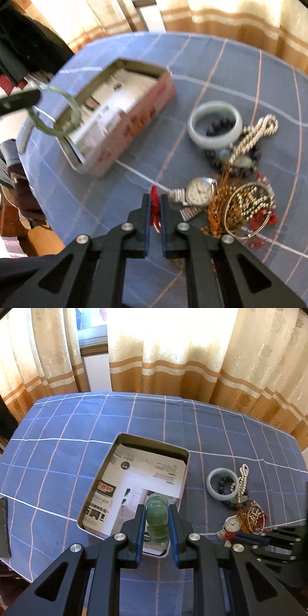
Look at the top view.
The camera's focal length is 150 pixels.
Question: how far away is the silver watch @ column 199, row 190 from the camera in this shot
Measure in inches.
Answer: Approx. 6.2 in.

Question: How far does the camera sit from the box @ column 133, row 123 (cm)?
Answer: Approx. 19.7 cm.

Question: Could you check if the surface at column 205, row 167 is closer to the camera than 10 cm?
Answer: No.

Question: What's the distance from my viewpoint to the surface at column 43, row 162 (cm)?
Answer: Approx. 27.0 cm.

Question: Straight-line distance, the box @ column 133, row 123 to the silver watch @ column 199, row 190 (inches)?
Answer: Approx. 4.8 in.

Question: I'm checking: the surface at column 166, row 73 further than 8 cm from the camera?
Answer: Yes.

